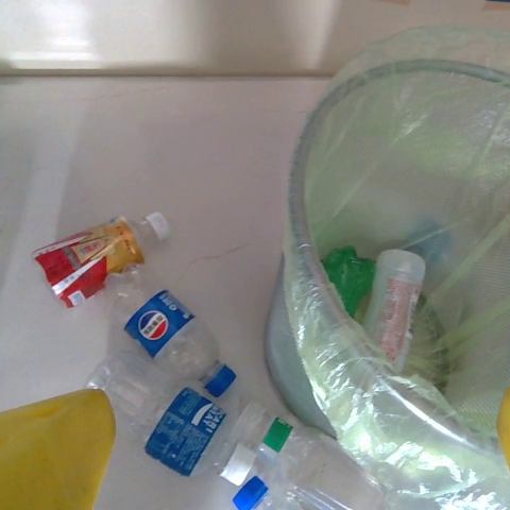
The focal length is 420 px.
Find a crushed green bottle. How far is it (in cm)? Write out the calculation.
Pixel: (351, 271)
Opposite edges: (340, 247), (366, 296)
Span in the image = sqrt((366 - 340)**2 + (296 - 247)**2) = 55 px
True span ~ 6.2 cm
Distance from the camera = focal length * true span / span in the image = 420 * 6.2 / 55 = 47.3 cm
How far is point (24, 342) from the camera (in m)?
0.41
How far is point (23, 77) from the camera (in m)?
0.57
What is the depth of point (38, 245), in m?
0.46
